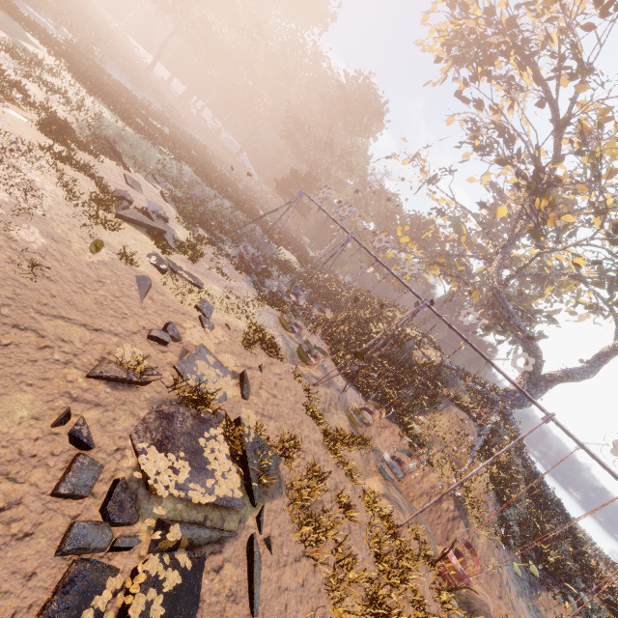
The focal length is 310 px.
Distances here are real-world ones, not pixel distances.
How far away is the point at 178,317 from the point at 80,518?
20.6 feet

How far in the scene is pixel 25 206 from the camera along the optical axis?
7.85 m

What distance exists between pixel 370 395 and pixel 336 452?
26.2ft

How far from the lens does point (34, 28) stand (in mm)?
20062

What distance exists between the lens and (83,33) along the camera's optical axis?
35562 millimetres

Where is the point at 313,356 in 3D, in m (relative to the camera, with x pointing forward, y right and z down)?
(16.33, 0.23, 2.53)

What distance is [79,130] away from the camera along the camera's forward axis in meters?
15.4

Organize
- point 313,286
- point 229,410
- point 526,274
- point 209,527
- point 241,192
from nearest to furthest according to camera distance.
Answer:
point 209,527 < point 229,410 < point 526,274 < point 313,286 < point 241,192

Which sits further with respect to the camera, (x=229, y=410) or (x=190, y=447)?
(x=229, y=410)

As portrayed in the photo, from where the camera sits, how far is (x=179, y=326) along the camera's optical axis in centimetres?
959

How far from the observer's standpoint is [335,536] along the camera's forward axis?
25.7 ft

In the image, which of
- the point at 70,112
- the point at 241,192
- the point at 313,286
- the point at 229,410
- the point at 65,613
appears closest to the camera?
the point at 65,613

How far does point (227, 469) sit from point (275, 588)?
7.30 feet

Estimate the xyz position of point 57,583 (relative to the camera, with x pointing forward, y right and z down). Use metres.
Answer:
(3.66, -2.98, 3.26)

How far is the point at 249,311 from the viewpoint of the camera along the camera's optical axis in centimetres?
1468

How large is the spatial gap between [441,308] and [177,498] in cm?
5090

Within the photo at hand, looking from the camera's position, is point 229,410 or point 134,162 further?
point 134,162

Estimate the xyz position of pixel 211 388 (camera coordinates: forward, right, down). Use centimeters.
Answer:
(846, -266, 218)

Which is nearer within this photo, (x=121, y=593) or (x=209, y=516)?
(x=121, y=593)

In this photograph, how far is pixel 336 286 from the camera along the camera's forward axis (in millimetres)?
35281

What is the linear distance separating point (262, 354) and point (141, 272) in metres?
5.25

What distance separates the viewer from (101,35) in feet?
136

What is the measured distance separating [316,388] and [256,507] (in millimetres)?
7460
